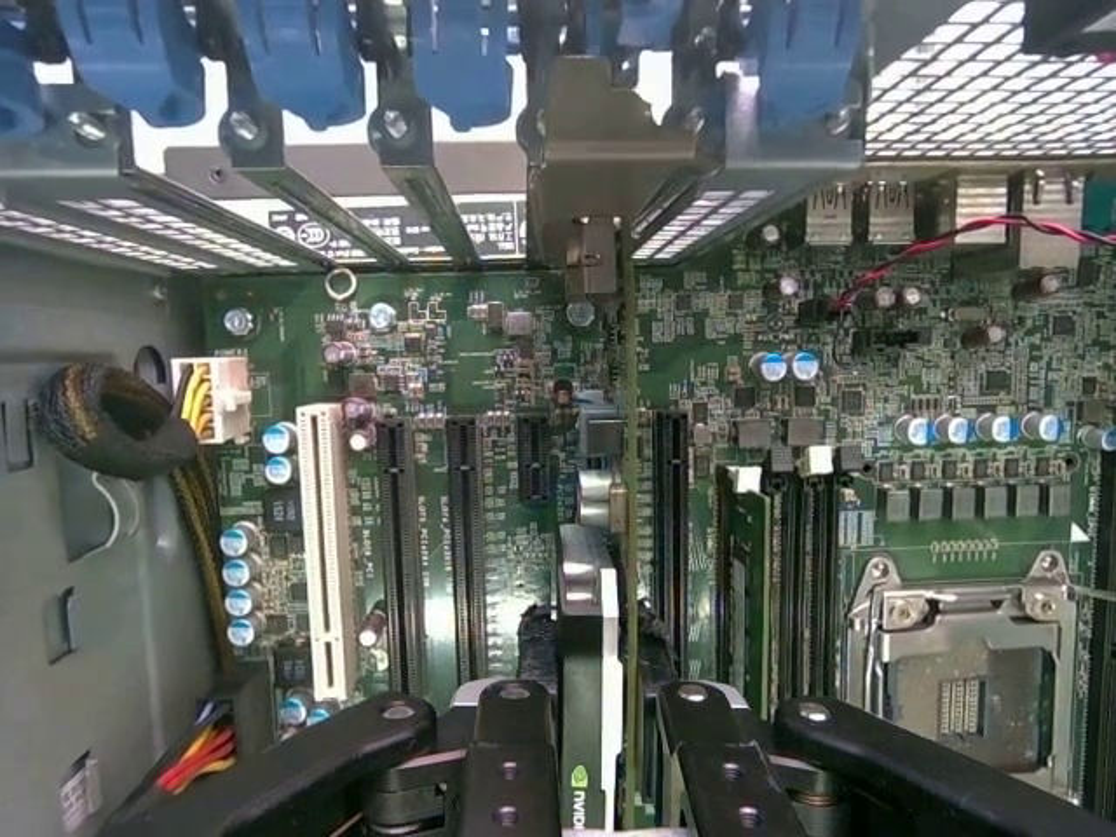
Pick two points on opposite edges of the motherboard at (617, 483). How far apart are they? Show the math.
Actual size ≈ 27.7 cm
Opposite edges: (218, 448), (1104, 527)
Apparent size = √((1104 - 218)² + (527 - 448)²) = 890 px
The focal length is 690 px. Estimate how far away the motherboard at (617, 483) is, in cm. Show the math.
Depth = focal length × actual size / apparent size = 690 × 27.7 / 890 = 21.5 cm
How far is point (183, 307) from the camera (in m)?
0.20
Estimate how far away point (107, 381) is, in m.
0.15
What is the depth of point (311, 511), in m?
0.19
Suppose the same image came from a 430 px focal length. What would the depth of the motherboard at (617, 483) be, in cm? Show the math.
Depth = focal length × actual size / apparent size = 430 × 27.7 / 890 = 13.4 cm
